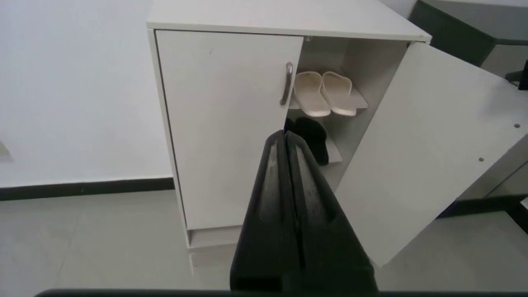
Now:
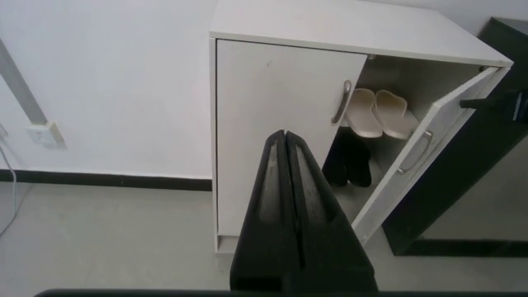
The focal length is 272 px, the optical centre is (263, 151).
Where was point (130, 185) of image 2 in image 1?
[91, 192]
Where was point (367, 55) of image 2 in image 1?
[304, 37]
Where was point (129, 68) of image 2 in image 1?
[72, 70]
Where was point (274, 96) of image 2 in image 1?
[221, 84]
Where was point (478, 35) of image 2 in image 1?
[407, 15]
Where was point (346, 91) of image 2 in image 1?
[289, 73]
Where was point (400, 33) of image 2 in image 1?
[334, 15]
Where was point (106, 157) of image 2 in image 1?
[60, 165]
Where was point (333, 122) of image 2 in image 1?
[282, 104]
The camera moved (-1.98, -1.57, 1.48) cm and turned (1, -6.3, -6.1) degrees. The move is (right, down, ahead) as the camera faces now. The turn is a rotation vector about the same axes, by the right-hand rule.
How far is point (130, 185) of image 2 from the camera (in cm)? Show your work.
Same point in image 1: (91, 192)
Lens distortion: small
With the camera's turn undone = (91, 192) rotated by (-1, 6.3, 6.1) degrees = (127, 178)
Parallax in y = 178 - 185 = -7 px, too small to triangulate
Estimated depth ~ 75.5 cm
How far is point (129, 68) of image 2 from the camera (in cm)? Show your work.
Same point in image 1: (72, 70)
Lens distortion: small
With the camera's turn undone = (72, 70) rotated by (-1, 6.3, 6.1) degrees = (123, 63)
Parallax in x = 123 - 129 = -6 px, too small to triangulate
Estimated depth ~ 52.4 cm
